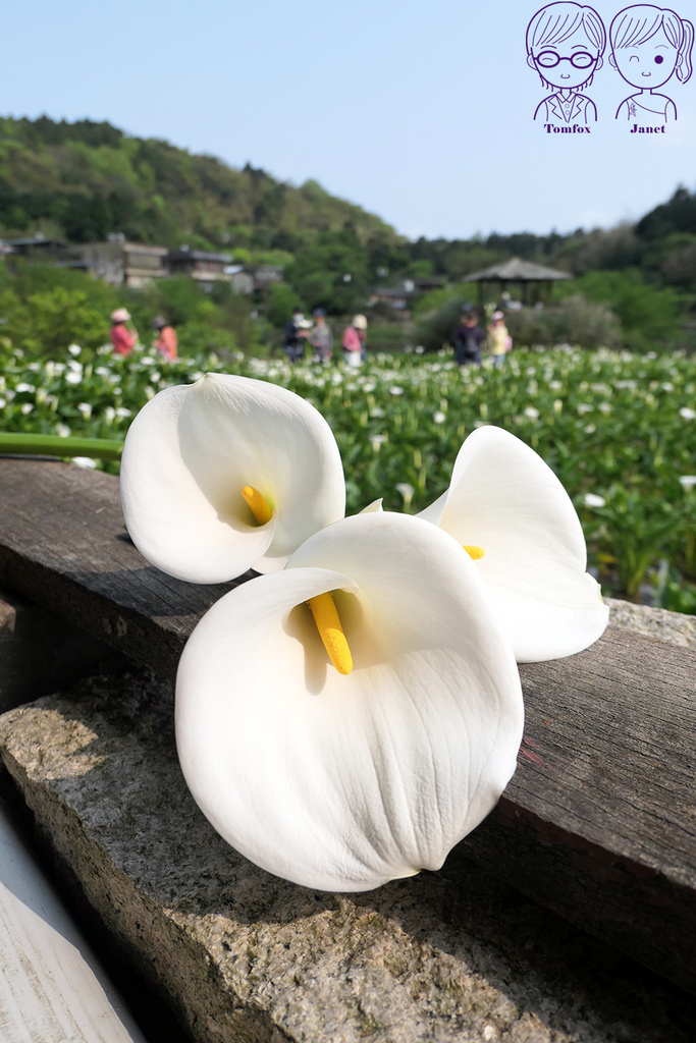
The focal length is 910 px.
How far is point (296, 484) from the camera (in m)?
0.302
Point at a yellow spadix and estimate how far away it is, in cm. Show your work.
Position in the image: (331, 633)
Edges: (317, 595), (346, 672)
Apparent size = √((346 - 317)² + (672 - 595)²) = 82 px
Actual size ≈ 2.7 cm
Distance = focal length × actual size / apparent size = 910 × 2.7 / 82 = 30.0 cm
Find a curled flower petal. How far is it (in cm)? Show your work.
Position in the image: (361, 725)
Edges: (267, 869), (442, 534)
Apparent size = √((442 - 267)² + (869 - 534)²) = 378 px
Actual size ≈ 12.0 cm
Distance = focal length × actual size / apparent size = 910 × 12.0 / 378 = 28.9 cm
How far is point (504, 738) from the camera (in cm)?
28.8
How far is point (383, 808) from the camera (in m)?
0.289
